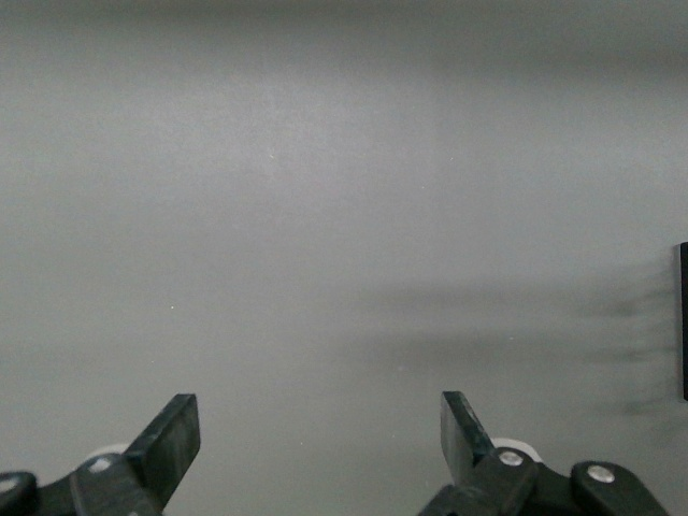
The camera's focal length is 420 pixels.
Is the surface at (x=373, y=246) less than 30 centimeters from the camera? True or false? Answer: false
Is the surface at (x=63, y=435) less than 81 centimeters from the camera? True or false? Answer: true
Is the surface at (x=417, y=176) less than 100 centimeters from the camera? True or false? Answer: true
